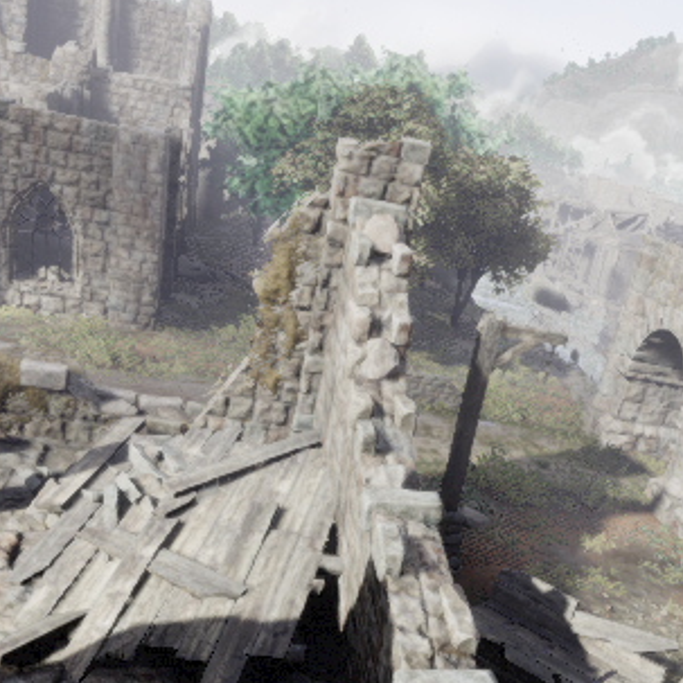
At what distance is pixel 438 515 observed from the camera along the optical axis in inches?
295

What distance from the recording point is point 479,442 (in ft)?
62.4

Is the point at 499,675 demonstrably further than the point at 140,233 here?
No

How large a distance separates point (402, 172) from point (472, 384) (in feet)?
11.5

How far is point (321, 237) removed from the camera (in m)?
12.1

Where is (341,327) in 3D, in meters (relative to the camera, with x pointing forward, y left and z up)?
(11.03, -0.06, 0.17)

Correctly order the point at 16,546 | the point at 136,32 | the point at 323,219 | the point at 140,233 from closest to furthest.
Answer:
the point at 16,546, the point at 323,219, the point at 140,233, the point at 136,32

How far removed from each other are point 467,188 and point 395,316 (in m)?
16.1

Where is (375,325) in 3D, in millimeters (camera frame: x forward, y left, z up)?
(9952, -507, 188)

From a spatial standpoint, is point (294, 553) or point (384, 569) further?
point (294, 553)

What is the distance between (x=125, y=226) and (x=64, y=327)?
348 cm

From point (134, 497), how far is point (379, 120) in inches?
730

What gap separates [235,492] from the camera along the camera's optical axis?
34.0 ft

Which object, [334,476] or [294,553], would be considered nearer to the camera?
[294,553]

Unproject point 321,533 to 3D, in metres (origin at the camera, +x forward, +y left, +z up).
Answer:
(9.37, 0.24, -2.51)

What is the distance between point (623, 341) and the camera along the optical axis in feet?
67.6

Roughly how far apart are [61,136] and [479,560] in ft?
56.2

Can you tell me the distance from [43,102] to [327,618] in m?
28.1

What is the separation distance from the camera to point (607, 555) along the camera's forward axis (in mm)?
13874

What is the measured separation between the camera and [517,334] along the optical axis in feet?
38.3

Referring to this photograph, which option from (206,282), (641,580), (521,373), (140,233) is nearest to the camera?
(641,580)

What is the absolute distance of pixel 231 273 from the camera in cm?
3673

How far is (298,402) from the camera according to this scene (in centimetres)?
1251
